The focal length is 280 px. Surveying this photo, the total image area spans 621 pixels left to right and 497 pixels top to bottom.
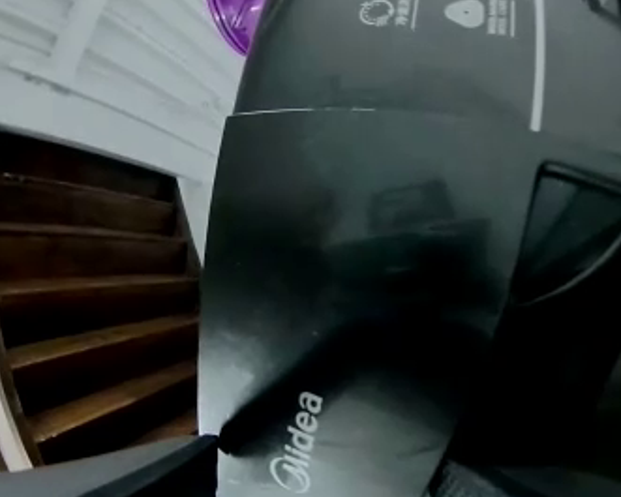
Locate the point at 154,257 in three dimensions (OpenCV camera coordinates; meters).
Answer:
(-0.936, 0.032, 1.613)

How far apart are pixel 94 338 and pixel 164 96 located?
5.333ft

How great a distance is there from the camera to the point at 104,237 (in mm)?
1297

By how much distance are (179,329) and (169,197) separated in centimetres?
96.4

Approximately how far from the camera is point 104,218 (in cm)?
141.1

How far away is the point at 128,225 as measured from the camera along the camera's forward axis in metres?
1.565

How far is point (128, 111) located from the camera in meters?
1.408

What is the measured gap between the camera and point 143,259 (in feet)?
5.054

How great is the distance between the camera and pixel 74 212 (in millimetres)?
1245

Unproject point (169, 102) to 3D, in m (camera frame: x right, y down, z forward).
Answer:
(-0.982, -1.059, 1.868)

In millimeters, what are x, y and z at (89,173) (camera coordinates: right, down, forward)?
(-1236, -467, 1403)

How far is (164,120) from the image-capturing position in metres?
1.640

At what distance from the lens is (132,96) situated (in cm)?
160.8

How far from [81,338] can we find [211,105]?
1.945 m

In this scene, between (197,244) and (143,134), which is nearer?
(143,134)

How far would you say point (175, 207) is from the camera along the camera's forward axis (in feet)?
6.180

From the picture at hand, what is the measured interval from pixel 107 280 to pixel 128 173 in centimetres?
74.4

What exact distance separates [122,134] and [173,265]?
0.833m

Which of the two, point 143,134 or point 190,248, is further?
point 190,248

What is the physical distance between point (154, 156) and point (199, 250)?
2.129ft
